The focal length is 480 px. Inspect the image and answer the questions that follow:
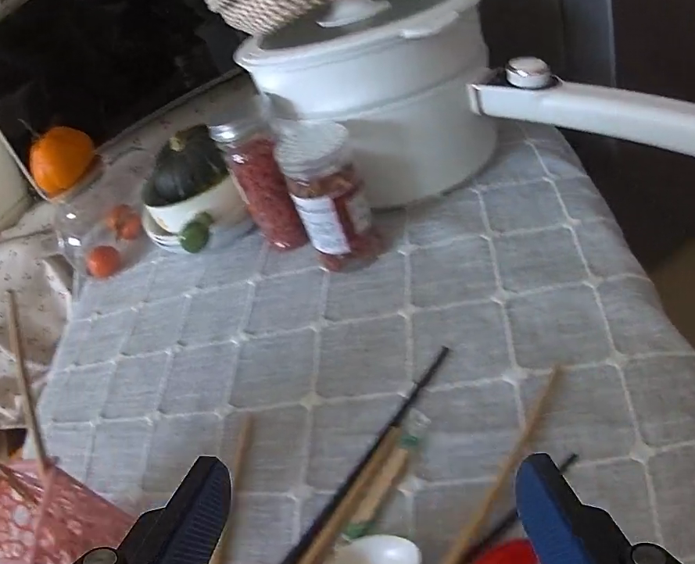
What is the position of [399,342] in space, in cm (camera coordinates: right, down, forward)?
(3.8, 4.5, 35.2)

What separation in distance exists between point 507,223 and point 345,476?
251mm

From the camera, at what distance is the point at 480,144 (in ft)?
1.416

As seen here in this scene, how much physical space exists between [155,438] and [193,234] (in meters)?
0.186

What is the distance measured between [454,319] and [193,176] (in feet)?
0.995

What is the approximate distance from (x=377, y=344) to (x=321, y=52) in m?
0.228

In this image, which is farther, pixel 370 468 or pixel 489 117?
pixel 489 117

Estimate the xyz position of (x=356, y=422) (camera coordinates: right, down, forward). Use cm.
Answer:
(0.6, 9.4, 31.5)

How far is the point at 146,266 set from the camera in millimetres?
536

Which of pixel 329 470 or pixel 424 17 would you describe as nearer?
pixel 329 470

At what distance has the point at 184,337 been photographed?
0.429 meters

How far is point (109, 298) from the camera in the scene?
1.697 ft

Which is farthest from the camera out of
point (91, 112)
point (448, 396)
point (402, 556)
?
point (91, 112)

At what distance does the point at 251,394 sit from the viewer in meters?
0.359

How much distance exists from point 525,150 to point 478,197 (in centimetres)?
8.8

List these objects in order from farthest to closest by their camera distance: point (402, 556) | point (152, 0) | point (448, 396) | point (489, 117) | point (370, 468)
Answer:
1. point (152, 0)
2. point (489, 117)
3. point (448, 396)
4. point (370, 468)
5. point (402, 556)

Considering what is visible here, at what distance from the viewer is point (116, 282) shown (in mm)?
535

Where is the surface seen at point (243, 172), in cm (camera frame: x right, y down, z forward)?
(-9.1, -9.7, 40.9)

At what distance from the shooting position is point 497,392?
11.68 inches

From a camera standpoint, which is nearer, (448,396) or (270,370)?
(448,396)

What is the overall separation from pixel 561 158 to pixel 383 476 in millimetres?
354

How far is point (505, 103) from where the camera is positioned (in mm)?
372

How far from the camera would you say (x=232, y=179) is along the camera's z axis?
1.496 feet
